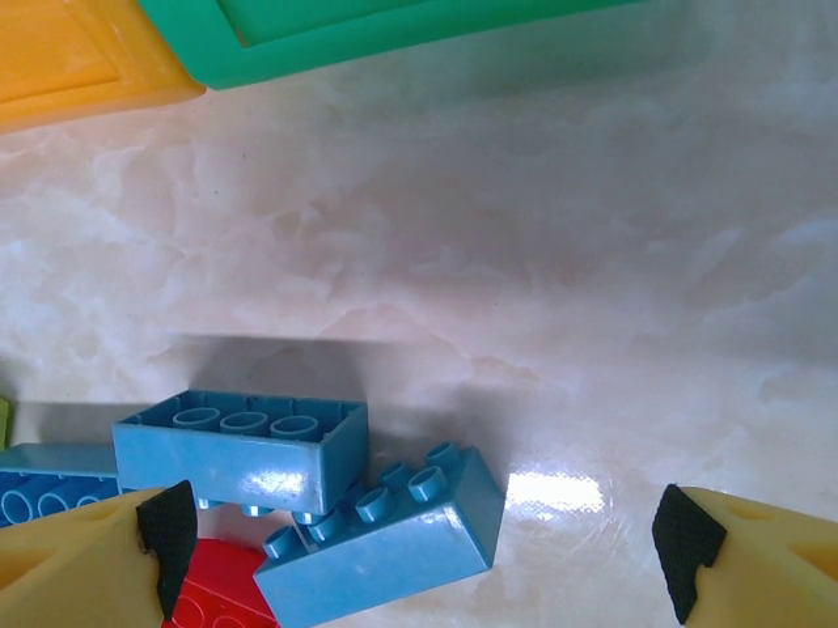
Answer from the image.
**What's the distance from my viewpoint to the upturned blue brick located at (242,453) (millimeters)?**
Roughly 131 mm.

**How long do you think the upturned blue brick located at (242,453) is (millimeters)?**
Probably 70 mm.

